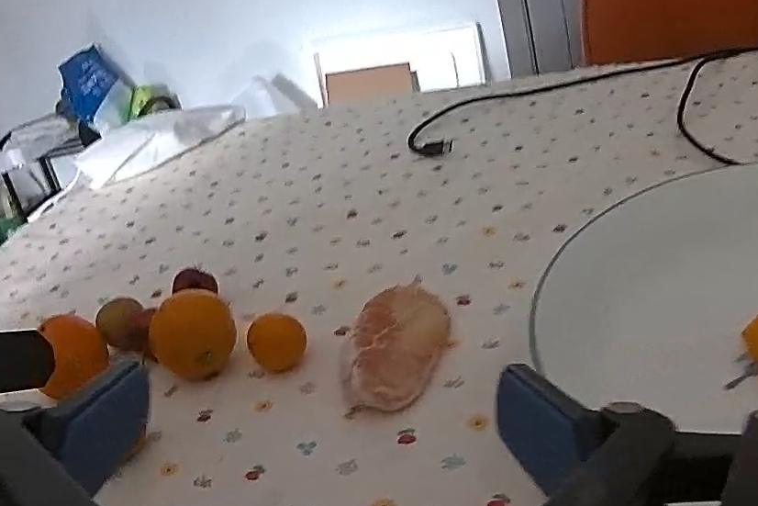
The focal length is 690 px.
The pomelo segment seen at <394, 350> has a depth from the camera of 10.2 inches.
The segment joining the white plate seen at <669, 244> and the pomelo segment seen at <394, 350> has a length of 4.7 inches.
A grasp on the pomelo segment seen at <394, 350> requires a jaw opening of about 1.5 inches.
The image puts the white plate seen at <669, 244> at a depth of 9.9 inches.
